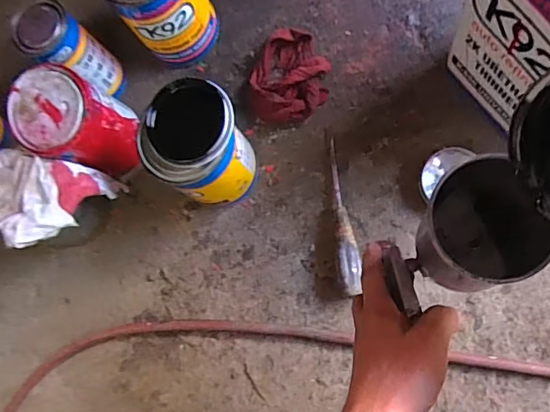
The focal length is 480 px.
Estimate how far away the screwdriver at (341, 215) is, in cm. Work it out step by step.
Edges: (333, 138), (349, 297)
Physical span across the view ≈ 19.9 cm
Span in the image = √((349 - 333)² + (297 - 138)²) = 160 px
Depth = focal length · physical span / span in the image = 480 · 19.9 / 160 = 59.7 cm
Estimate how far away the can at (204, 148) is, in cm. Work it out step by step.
Edges: (198, 77), (198, 203)
Physical span across the view ≈ 15.2 cm
Span in the image = 203 - 77 = 126 px
Depth = focal length · physical span / span in the image = 480 · 15.2 / 126 = 57.9 cm
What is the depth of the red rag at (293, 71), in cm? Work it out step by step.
Edges: (287, 28), (287, 127)
Physical span across the view ≈ 13.0 cm
Span in the image = 127 - 28 = 99 px
Depth = focal length · physical span / span in the image = 480 · 13.0 / 99 = 63.0 cm
